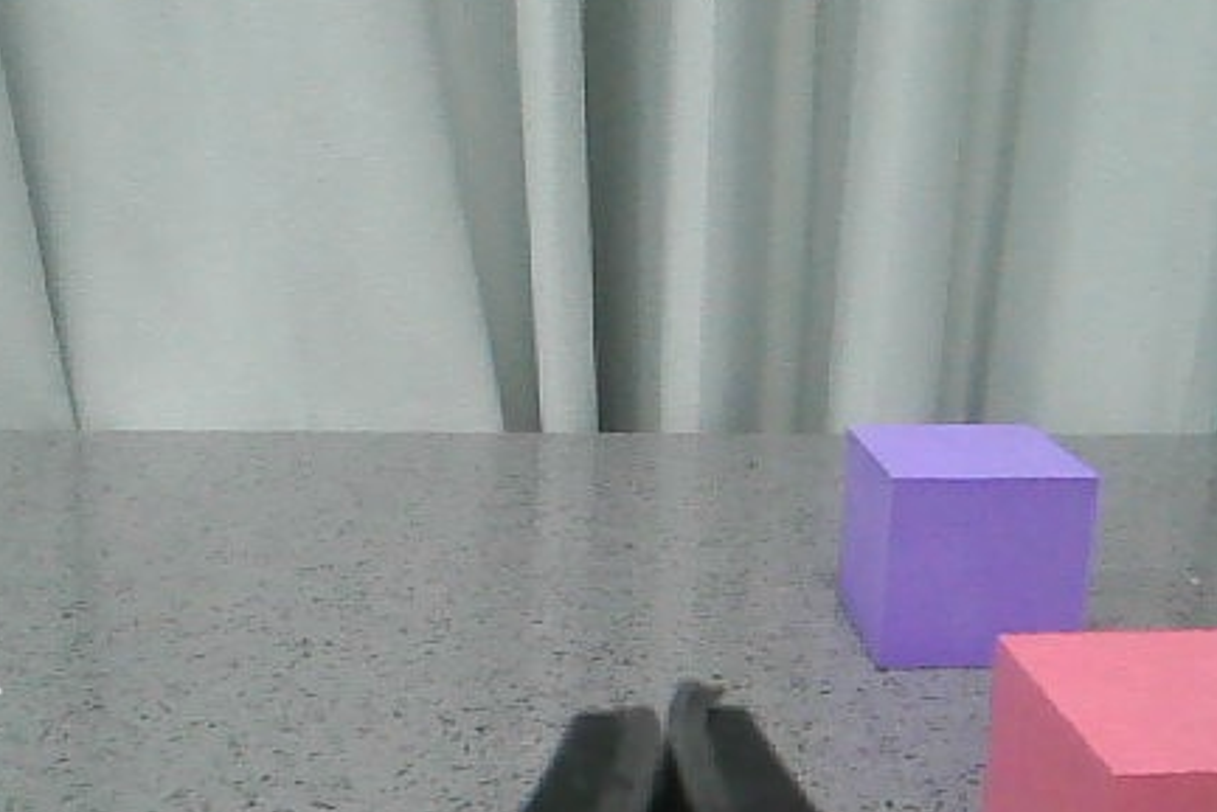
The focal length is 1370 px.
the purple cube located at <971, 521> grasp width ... 8 cm
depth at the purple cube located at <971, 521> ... 40 cm
